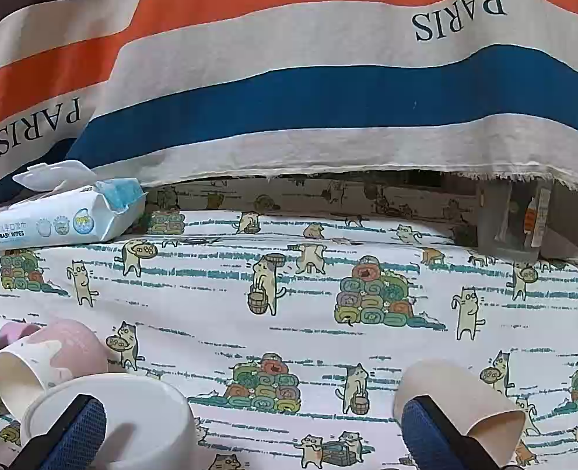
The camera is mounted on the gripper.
depth to the surface at (x=404, y=235) (centimetres) = 40.9
the surface at (x=378, y=316) depth estimate (centimetres) = 32.2
the surface at (x=450, y=35) distance from viewpoint (centimetres) = 30.4
